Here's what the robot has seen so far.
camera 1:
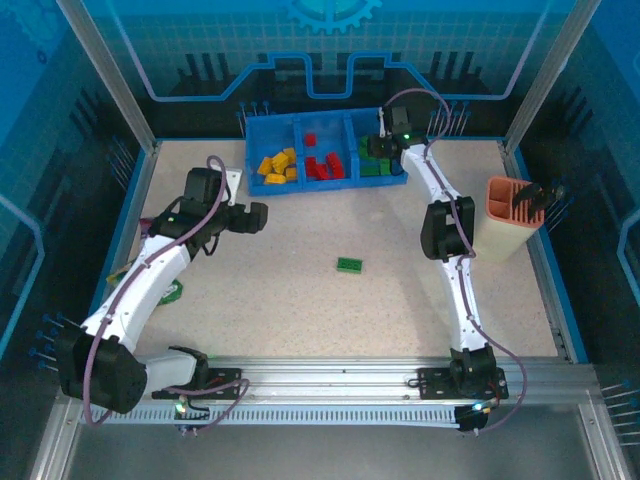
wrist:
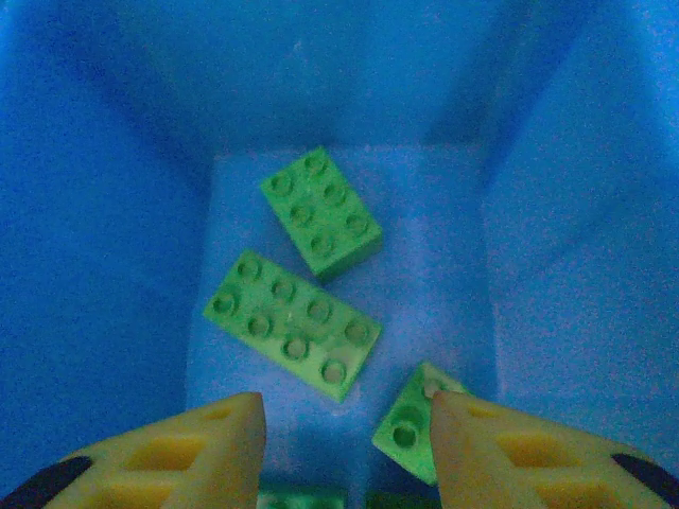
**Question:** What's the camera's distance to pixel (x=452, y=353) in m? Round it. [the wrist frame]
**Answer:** 0.16 meters.

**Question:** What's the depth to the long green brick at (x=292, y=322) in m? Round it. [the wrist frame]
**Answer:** 0.16 meters.

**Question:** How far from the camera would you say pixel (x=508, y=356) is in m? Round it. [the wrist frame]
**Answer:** 0.15 meters.

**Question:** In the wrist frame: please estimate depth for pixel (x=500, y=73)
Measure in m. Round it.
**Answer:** 0.15 meters.

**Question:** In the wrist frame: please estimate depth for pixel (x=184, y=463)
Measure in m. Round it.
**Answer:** 0.07 meters.

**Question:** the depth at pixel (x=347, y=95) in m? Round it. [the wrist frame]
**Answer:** 0.17 meters.

